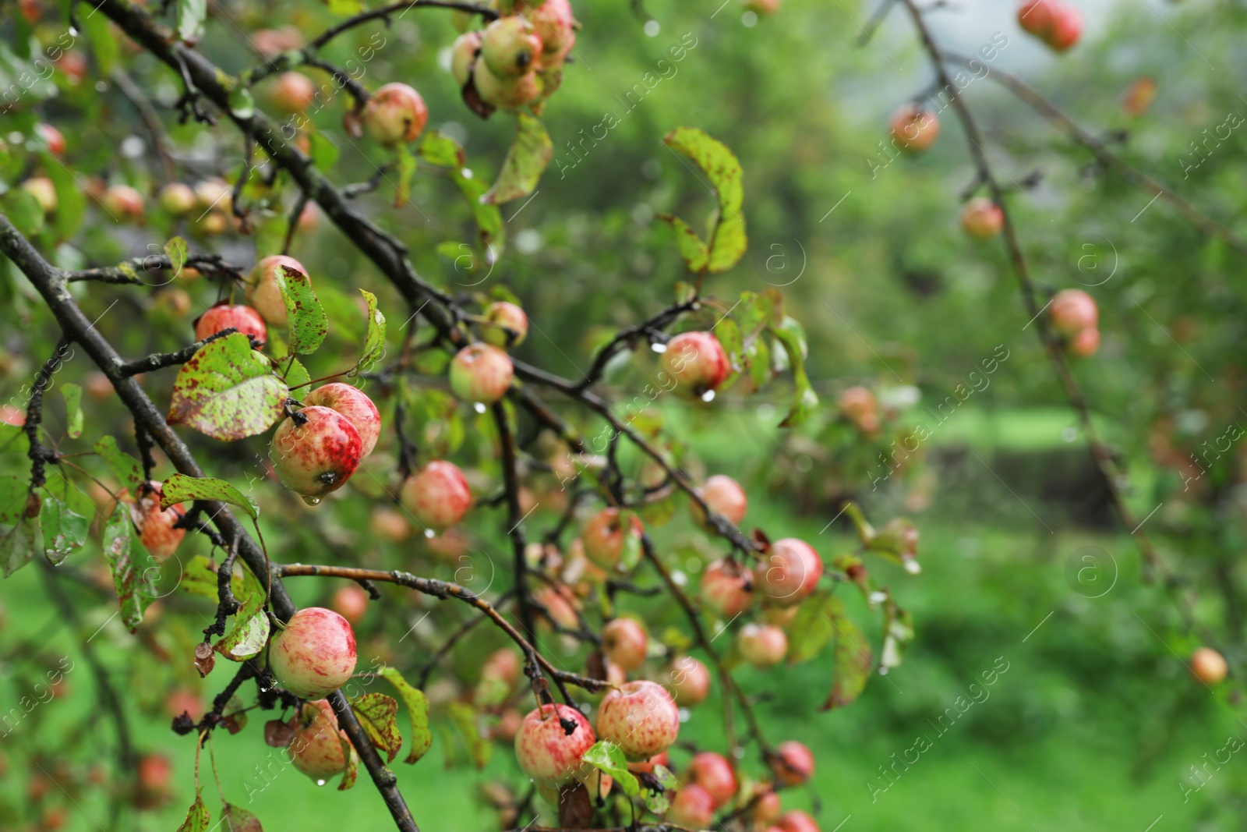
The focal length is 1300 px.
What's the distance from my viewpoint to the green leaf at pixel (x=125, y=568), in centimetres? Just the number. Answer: 70.3
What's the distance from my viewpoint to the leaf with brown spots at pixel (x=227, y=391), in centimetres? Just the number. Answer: 61.8
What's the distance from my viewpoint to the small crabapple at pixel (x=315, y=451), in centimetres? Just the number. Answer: 64.6
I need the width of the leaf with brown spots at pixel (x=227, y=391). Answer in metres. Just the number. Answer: 0.048
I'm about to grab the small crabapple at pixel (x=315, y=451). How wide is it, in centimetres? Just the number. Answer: 4.5
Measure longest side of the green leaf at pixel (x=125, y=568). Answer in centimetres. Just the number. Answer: 6.8
